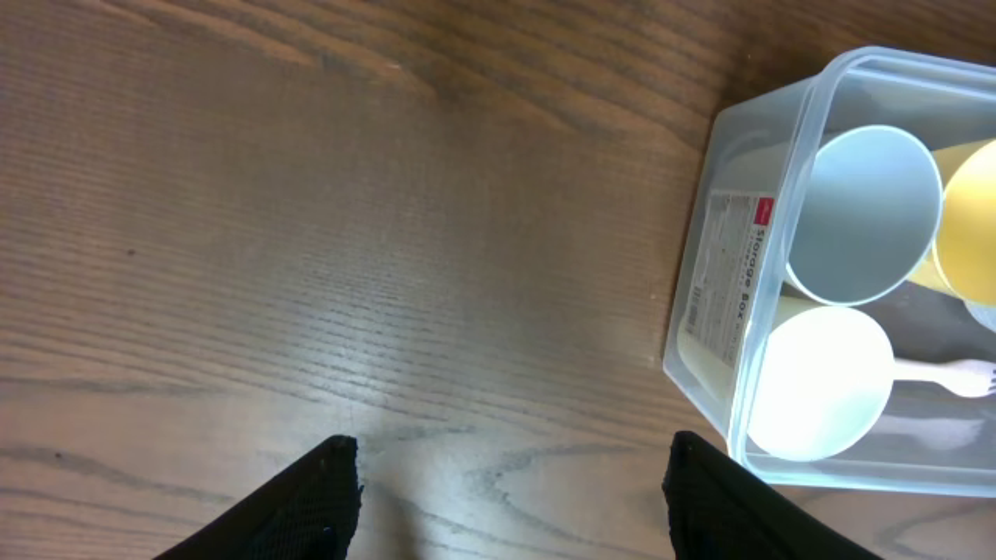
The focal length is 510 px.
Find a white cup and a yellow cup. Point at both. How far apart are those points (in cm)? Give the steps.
White cup: pixel (825, 383), depth ≈ 22.8 cm
Yellow cup: pixel (956, 271), depth ≈ 22.9 cm
Gap across the image ≈ 7.9 cm
Depth gap = 22.9 - 22.8 = 0.1 cm
Distance = sqrt(gap across the image^2 + depth gap^2) = sqrt(7.9^2 + 0.1^2) = 7.9 cm
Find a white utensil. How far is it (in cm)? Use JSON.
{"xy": [967, 375], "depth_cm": 33.5}
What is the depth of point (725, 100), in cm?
28.6
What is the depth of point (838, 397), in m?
0.23
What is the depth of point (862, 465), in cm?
24.0
